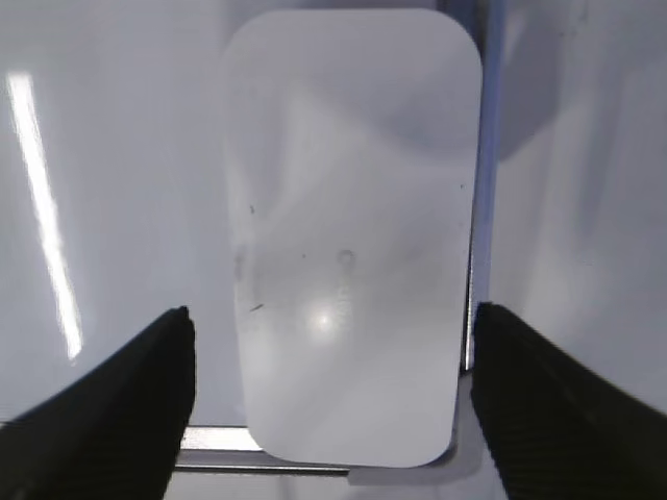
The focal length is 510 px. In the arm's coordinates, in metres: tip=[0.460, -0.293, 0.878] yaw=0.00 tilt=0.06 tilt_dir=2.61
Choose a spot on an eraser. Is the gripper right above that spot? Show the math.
Eraser: pixel (350, 228)
Where the gripper would land: (334, 286)
Error right in the picture ≈ 0.004 m
Error up in the picture ≈ 0.017 m
Picture right, in the arm's axes = (cos(yaw), sin(yaw)) = (cos(0.00), sin(0.00)) = (1.000, 0.000)
Picture up, in the arm's axes = (-sin(yaw), cos(yaw)) = (0.000, 1.000)
Move = error right × picture right + error up × picture up = 0.004 × (1.000, 0.000) + 0.017 × (0.000, 1.000) = (0.004, 0.017) m
Target = tip + move = (0.460, -0.293) + (0.004, 0.017) = (0.464, -0.276) m
Length of the move = √(0.004² + 0.017²) = 0.017 m
Lined up (within 0.02 m)? 0.017 < 0.02, so yes
